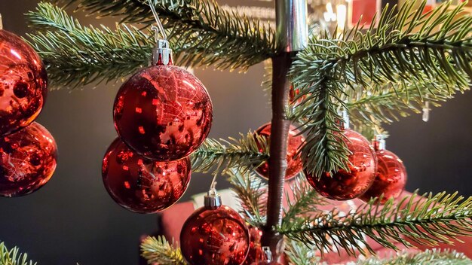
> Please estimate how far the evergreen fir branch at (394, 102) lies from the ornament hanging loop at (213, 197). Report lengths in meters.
Straight line: 0.189 m.
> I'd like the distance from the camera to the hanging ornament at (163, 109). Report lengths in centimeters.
That's 34.9 cm.
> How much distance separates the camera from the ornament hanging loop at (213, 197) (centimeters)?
Approximately 45.4 cm.
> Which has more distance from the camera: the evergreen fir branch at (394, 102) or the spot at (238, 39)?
The evergreen fir branch at (394, 102), it's more distant.
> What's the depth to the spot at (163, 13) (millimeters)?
Around 404 mm.
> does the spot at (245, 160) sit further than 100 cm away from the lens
No.
